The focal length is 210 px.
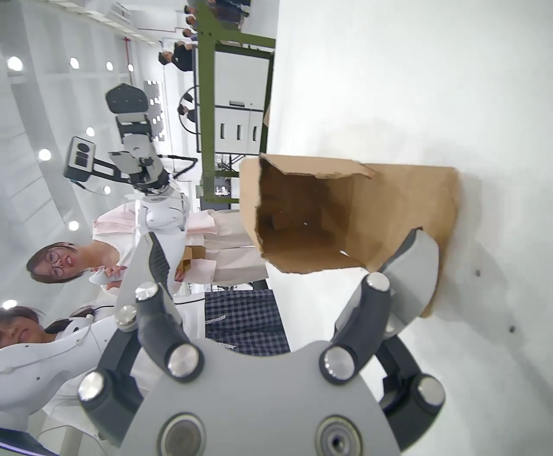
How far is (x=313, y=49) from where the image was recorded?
0.217 meters

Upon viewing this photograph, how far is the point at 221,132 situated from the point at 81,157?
1311 mm

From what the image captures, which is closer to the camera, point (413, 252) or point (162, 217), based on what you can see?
point (413, 252)

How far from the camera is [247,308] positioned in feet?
2.549

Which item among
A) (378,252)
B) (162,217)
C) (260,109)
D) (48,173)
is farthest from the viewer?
(48,173)

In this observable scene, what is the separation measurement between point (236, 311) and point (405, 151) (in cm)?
77.3

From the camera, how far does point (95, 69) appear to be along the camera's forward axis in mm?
4585

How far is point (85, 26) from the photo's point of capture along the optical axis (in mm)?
4119

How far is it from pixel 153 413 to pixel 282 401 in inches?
1.24

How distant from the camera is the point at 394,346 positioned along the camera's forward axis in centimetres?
7.6

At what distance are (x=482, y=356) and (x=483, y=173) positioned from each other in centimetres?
7.7

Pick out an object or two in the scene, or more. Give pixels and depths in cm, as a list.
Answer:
- carton (346, 224): 16.2 cm

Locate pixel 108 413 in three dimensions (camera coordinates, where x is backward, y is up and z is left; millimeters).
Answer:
(-52, -54, 45)

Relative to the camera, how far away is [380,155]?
135 mm

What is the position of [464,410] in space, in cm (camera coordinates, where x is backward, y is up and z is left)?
(-8.3, -8.9, -9.2)

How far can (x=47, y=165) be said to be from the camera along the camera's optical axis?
352.2 centimetres

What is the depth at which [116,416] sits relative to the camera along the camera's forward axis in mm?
52
